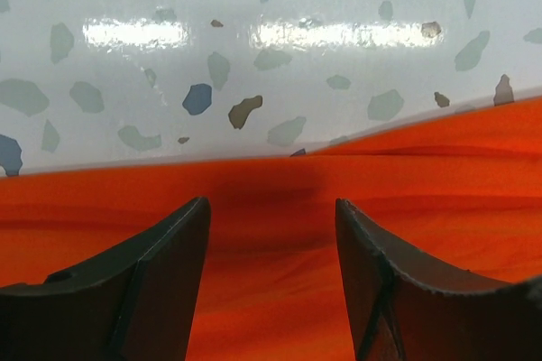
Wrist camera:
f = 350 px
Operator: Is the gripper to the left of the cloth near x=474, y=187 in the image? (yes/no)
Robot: yes
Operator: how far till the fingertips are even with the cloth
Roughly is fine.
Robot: approximately 1 inch
